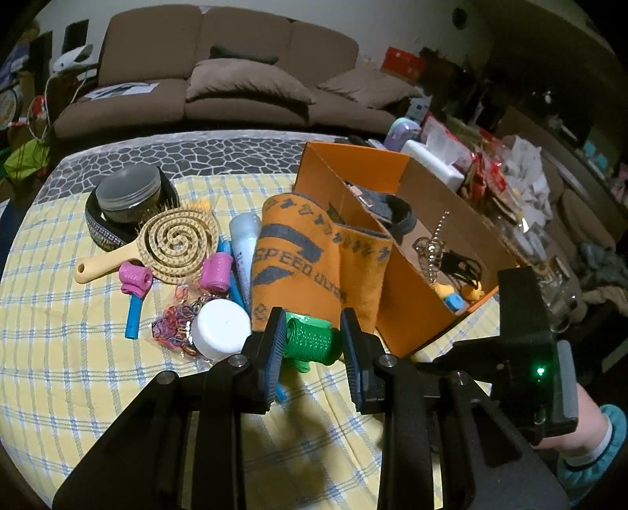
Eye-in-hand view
### What distance separates point (363,95) from the camera?
About 123.6 centimeters.

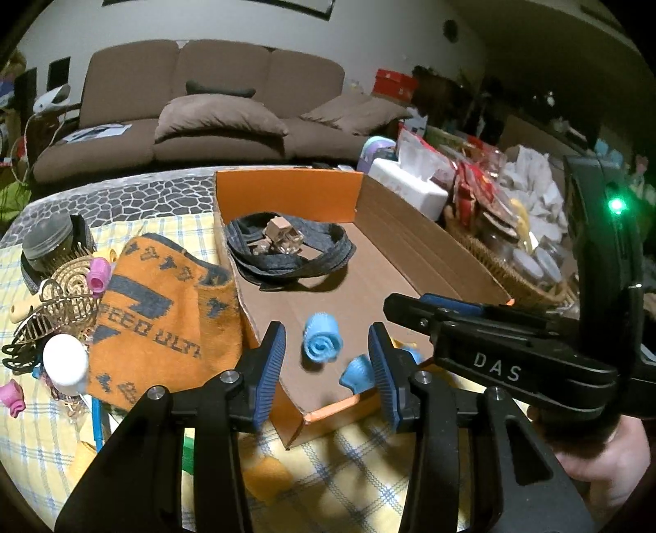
### What distance separates point (417,236) from the camera?
About 32.9 centimeters.

